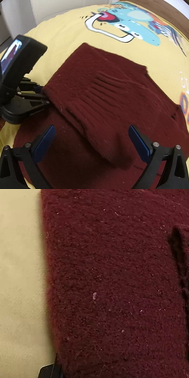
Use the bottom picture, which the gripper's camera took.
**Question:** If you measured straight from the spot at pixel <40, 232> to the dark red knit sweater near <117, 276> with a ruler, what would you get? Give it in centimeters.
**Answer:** 7.3

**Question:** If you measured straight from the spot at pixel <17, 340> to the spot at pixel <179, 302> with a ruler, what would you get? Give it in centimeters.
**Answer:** 11.0

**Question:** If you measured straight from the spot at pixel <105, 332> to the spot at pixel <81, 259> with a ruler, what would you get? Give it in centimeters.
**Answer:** 4.5

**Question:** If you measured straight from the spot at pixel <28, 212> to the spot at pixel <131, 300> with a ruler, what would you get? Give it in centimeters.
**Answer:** 11.5

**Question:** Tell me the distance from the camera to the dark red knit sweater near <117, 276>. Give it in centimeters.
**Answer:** 10.1

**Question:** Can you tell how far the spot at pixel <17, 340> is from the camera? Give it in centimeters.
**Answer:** 9.5

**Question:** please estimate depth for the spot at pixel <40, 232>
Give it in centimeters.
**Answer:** 12.9

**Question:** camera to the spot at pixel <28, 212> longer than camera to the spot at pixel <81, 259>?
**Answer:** yes

